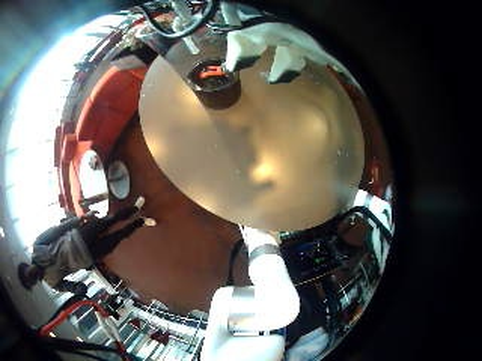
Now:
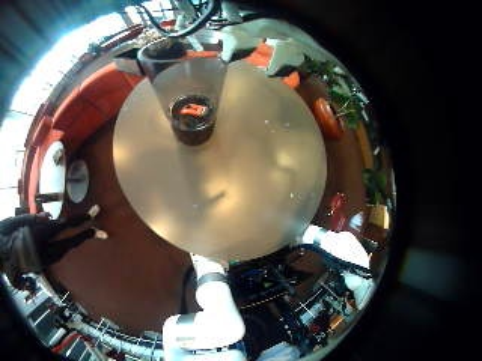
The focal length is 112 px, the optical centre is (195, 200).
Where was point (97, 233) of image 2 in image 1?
[145, 222]
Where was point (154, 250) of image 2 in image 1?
[201, 230]
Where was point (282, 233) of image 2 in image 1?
[336, 196]
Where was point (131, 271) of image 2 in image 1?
[181, 253]
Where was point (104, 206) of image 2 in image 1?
[149, 196]
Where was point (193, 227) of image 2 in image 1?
[240, 197]
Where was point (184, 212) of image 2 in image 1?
[228, 182]
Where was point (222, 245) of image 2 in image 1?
[273, 214]
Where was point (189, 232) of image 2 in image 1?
[237, 202]
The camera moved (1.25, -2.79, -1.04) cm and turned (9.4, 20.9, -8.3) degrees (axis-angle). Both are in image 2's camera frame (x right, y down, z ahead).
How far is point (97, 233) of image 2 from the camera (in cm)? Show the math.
Match in image 1: (145, 222)
Lens distortion: too large to triangulate
Depth by eye ≈ 102.2 cm
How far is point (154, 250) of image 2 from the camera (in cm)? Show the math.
Match in image 1: (201, 230)
Lens distortion: small
Corrected for the turn = (201, 230) rotated by (-9.4, -20.9, 8.3) degrees = (151, 251)
Shift in x = 151 - 154 = -3 px, too small to triangulate
Depth by eye ≈ 111.1 cm
